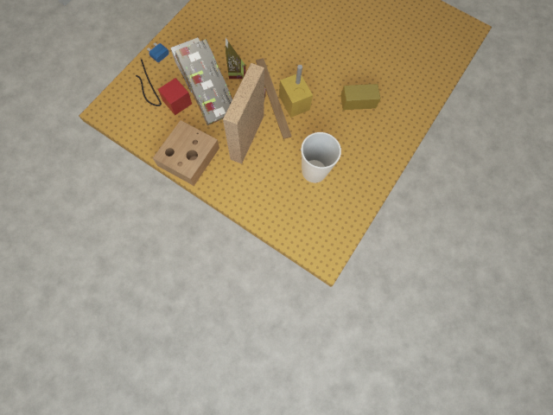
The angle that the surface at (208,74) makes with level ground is 25°.
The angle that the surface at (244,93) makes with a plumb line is 90°.
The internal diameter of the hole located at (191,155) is 0.026 m.
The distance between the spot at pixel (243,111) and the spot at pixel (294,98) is 0.198 m.
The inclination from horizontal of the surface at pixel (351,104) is 88°.
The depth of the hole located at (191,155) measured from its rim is 0.033 m.
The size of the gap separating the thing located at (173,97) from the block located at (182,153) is 0.044 m.
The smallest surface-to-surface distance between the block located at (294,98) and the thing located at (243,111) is 0.058 m.
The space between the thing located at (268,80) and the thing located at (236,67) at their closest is 0.028 m.
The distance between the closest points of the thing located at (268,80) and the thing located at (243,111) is 0.026 m.
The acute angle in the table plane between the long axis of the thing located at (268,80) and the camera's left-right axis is 73°.
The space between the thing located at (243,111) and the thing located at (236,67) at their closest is 0.098 m.
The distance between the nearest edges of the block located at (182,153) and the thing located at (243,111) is 0.036 m.
